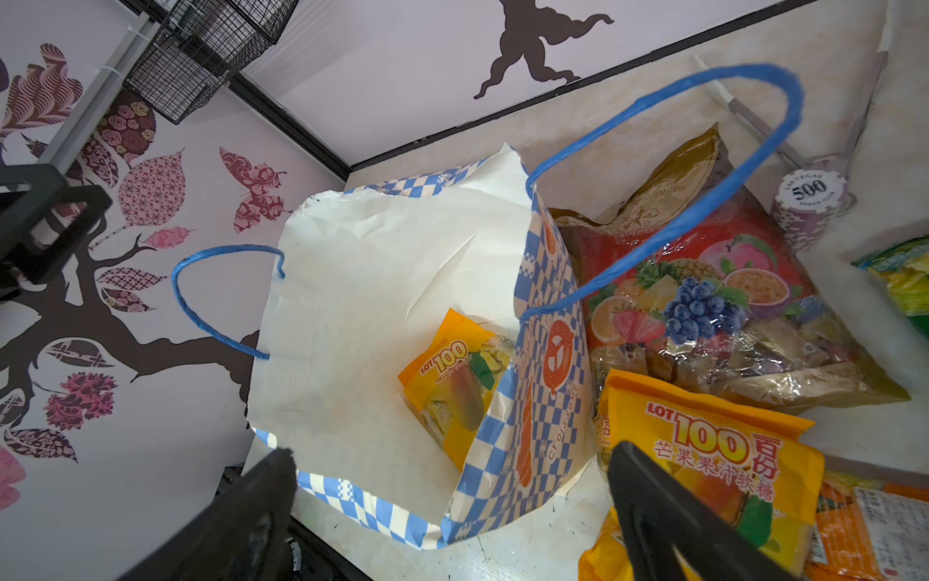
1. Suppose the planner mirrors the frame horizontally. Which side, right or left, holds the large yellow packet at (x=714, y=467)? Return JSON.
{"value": "left"}
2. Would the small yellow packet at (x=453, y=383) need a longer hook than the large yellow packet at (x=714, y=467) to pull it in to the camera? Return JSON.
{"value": "yes"}
